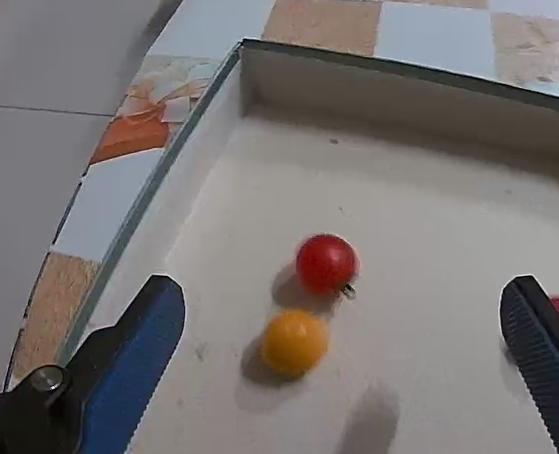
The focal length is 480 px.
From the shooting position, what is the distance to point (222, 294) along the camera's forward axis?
0.603ft

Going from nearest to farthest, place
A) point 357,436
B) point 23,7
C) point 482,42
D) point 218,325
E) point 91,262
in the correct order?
point 357,436
point 218,325
point 91,262
point 482,42
point 23,7

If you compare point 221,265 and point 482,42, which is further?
point 482,42

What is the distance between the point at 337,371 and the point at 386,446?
0.032 m

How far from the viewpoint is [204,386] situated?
6.57 inches

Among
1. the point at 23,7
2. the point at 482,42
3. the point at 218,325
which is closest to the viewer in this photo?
the point at 218,325

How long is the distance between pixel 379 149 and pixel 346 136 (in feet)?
0.054

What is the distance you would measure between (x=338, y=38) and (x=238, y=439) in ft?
0.683

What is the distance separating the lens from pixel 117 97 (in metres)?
1.074

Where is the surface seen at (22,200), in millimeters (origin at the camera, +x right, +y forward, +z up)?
(-590, 975, 40)

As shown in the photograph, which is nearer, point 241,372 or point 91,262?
point 241,372

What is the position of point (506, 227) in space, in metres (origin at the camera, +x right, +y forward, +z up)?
(0.091, 0.178, -0.002)

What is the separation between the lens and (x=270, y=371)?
16.6cm

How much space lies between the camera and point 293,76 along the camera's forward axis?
0.209m

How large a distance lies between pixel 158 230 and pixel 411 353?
0.348 feet

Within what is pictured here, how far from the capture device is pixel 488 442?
0.141m

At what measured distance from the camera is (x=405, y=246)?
18.2 centimetres

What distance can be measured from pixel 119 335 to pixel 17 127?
3.949 feet

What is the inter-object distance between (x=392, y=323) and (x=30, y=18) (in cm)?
159.1

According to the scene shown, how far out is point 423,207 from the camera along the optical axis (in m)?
0.189

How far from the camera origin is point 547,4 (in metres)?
0.241

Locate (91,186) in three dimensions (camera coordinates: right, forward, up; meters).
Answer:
(-0.093, 0.222, 0.017)

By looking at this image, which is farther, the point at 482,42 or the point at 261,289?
the point at 482,42
